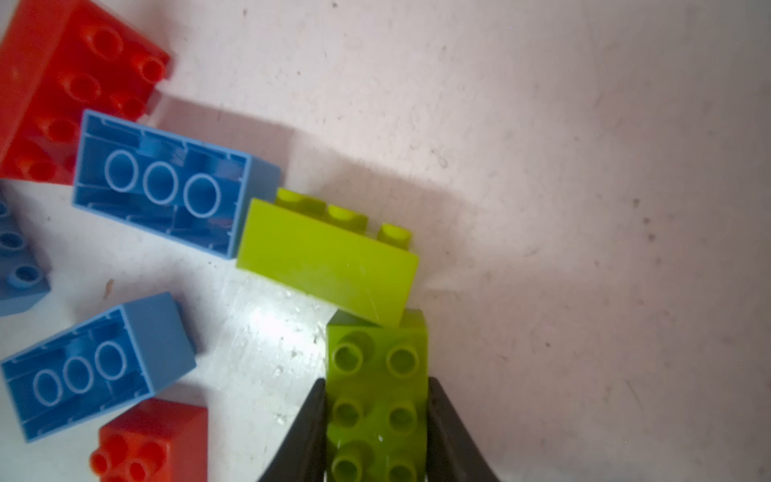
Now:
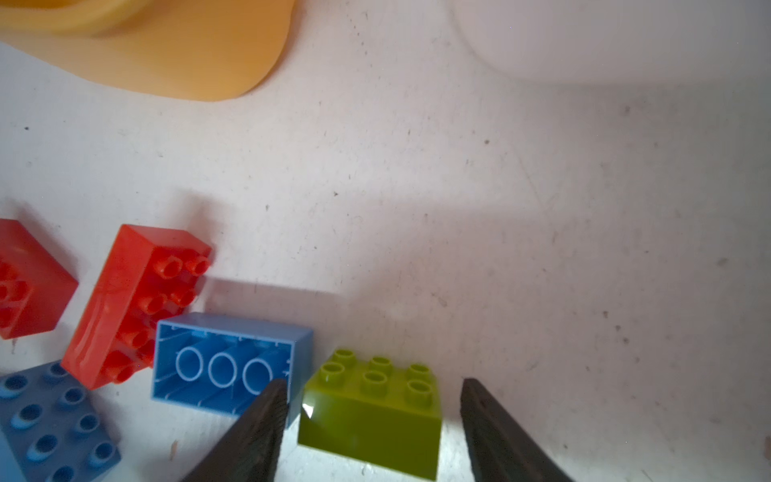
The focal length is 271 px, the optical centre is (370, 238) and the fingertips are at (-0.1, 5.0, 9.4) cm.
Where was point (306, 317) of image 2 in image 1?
[276, 157]
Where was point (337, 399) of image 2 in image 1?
[288, 212]
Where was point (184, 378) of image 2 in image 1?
[114, 187]
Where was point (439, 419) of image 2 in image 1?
[414, 261]
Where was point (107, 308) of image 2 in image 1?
[15, 73]
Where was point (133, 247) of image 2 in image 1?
[49, 2]
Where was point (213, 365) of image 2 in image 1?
[150, 176]
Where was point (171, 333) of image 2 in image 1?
[102, 131]
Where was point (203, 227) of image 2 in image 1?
[162, 28]
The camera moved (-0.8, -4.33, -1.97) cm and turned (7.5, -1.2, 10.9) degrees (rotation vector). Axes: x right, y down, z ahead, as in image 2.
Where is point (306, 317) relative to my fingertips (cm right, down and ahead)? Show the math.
Same point in image 1: (276, 157)
Lens distortion: small, but non-square pixels can throw off triangulation
Depth by eye ≈ 12.9 cm
Right of the camera ≈ -3.1 cm
Down from the camera ≈ 3.5 cm
From the fingertips = (right, down, depth) − fingertips = (-3.1, 3.5, 12.9) − (-0.1, 5.0, 9.4) = (-3.0, -1.5, 3.5) cm
Between the fingers? no
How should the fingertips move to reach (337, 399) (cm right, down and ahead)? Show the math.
Same point in image 1: (288, 212)
Lens distortion: small, but non-square pixels can throw off triangulation
Depth by eye ≈ 9.5 cm
Right of the camera ≈ -1.2 cm
Down from the camera ≈ 5.3 cm
From the fingertips = (right, down, depth) − fingertips = (-1.2, 5.3, 9.5) − (-0.1, 5.0, 9.4) = (-1.1, 0.3, 0.1) cm
Between the fingers? yes
